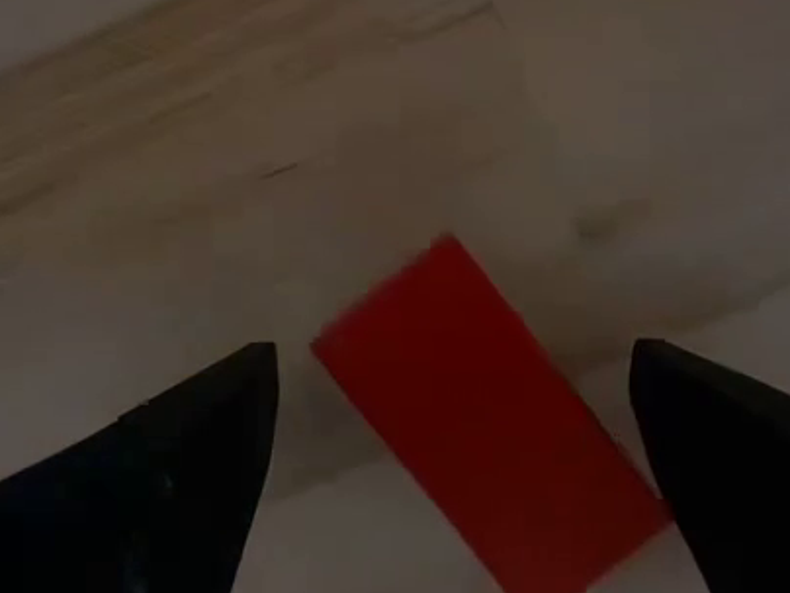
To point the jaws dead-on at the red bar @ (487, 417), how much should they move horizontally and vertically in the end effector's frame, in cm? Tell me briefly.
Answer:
Roughly 0.3 centimeters right and 0.2 centimeters down.
